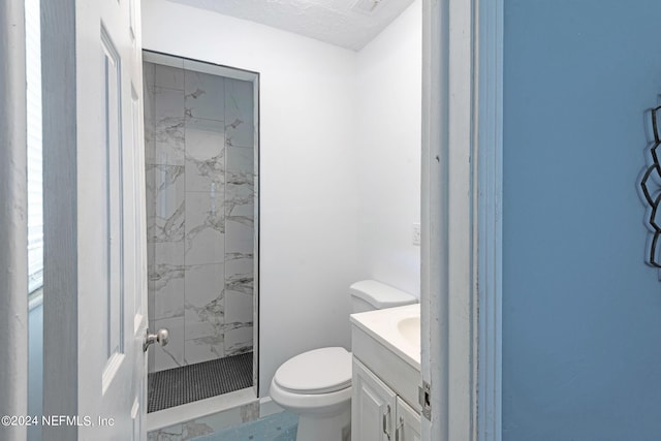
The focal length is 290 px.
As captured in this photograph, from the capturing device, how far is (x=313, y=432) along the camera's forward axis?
4.68 feet

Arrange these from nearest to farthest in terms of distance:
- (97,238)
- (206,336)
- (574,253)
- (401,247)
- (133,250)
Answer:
(97,238) < (574,253) < (133,250) < (401,247) < (206,336)

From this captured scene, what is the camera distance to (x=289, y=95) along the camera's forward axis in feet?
6.30

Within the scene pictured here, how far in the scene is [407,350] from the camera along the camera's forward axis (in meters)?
0.98

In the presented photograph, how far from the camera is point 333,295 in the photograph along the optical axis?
2080 mm

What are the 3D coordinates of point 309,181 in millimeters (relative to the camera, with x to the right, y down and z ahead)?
(-144, -267, 1996)

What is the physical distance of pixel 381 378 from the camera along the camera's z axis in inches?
43.1

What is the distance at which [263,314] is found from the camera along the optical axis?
1.85 m

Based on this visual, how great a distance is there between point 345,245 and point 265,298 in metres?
0.66

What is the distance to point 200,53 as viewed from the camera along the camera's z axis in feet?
5.46

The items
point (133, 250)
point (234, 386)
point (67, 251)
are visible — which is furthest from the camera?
point (234, 386)

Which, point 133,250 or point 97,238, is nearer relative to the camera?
point 97,238

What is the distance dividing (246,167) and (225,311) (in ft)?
4.06

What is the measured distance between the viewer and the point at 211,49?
5.55 ft

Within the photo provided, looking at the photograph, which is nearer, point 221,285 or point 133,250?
point 133,250

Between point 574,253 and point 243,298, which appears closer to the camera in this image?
point 574,253

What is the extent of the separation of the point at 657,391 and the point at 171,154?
8.94 feet

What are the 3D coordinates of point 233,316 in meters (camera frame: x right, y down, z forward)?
(-0.83, 0.82, 2.52)

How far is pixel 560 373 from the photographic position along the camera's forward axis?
22.6 inches

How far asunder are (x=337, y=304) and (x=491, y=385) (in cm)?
165

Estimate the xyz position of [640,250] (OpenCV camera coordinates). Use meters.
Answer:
(0.70, 0.07, 0.66)

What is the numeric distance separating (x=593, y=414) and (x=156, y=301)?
2.52m

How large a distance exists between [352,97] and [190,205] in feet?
4.98
